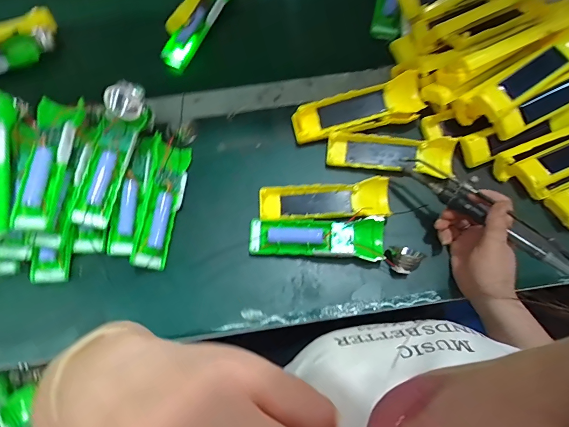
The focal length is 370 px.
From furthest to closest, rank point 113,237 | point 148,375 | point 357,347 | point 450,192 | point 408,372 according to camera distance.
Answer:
point 113,237, point 450,192, point 357,347, point 408,372, point 148,375

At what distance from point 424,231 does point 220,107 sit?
33.7 centimetres

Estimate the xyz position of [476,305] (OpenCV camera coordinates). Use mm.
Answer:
(220, 106, 420)

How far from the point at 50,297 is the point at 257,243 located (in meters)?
0.266

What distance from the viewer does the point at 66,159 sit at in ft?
1.409

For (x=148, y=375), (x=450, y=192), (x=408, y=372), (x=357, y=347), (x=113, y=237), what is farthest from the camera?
(x=113, y=237)

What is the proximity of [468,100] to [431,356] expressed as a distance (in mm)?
336

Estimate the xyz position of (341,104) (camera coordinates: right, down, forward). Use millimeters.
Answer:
(80, -152, 509)

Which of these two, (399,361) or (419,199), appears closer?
(399,361)

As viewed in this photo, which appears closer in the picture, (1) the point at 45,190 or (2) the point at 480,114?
(1) the point at 45,190

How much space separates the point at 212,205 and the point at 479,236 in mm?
327

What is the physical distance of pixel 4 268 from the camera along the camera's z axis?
0.458 m

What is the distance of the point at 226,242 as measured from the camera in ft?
1.523

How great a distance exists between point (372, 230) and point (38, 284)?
421 millimetres

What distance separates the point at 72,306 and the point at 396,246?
0.413 m

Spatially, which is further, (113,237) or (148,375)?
(113,237)

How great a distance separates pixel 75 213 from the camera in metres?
0.432

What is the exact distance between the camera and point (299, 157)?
0.509m

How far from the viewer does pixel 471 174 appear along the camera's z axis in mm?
501

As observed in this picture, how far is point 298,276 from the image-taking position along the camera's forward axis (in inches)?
17.74

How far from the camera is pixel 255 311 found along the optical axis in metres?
0.441

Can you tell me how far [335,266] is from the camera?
459 millimetres

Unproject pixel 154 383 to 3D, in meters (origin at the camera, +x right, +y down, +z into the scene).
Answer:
(-0.046, 0.060, 0.129)
